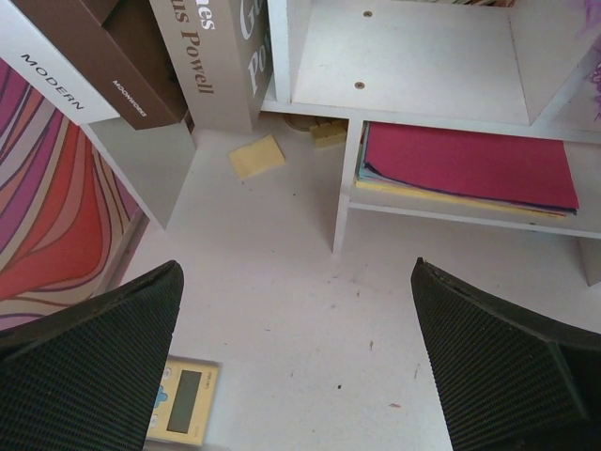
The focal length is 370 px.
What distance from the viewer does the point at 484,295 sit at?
10.3 centimetres

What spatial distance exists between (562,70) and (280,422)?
0.392 meters

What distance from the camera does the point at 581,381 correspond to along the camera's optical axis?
0.199 feet

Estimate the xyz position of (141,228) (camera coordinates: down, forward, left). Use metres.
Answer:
(0.005, 0.533, 0.231)

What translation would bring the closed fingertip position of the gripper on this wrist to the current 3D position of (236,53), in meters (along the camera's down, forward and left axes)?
(-0.120, 0.068, 0.036)

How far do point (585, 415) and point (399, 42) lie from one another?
0.312 metres

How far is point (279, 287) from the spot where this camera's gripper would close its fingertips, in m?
0.322

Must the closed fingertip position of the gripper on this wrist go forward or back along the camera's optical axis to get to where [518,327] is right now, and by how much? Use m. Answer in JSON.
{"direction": "back", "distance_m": 0.069}

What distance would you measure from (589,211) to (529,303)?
0.136m

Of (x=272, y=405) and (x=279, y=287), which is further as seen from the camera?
(x=279, y=287)

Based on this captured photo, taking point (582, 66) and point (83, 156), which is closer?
point (582, 66)

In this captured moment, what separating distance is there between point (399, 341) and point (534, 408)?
0.374 m

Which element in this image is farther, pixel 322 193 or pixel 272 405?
pixel 322 193

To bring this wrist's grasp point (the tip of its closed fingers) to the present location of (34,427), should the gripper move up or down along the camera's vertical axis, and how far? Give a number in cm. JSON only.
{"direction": "down", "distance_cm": 2.0}

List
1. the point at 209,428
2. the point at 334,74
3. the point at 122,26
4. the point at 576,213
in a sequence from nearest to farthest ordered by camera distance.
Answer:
the point at 122,26, the point at 334,74, the point at 576,213, the point at 209,428

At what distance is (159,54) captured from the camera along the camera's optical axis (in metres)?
0.237

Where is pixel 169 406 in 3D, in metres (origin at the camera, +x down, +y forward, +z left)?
(0.191, 0.386, 0.138)

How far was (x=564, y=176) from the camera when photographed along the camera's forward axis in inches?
14.65

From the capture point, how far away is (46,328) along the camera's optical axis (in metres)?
0.079

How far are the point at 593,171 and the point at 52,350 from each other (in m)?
0.484

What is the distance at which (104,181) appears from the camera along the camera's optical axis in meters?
0.501

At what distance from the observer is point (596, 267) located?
446 mm

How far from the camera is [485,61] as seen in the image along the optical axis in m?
0.295

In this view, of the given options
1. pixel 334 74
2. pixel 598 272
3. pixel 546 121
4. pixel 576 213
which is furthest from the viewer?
pixel 598 272

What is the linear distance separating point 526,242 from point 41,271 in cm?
60.4

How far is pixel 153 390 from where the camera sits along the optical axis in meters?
0.119

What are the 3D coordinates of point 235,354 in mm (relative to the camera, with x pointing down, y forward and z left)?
(150, 425, 76)
